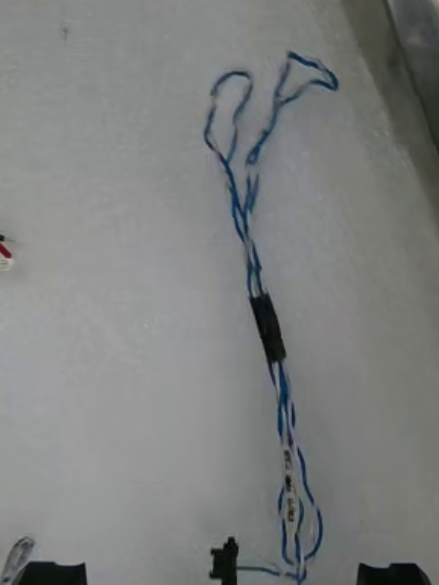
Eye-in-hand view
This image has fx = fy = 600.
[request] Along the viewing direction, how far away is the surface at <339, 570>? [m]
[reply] 0.189 m
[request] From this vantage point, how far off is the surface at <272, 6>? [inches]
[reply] 6.3 in
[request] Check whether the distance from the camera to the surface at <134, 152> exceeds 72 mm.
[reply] Yes
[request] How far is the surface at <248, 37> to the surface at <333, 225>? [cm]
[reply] 5.6 cm
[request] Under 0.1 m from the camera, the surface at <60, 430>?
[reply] No
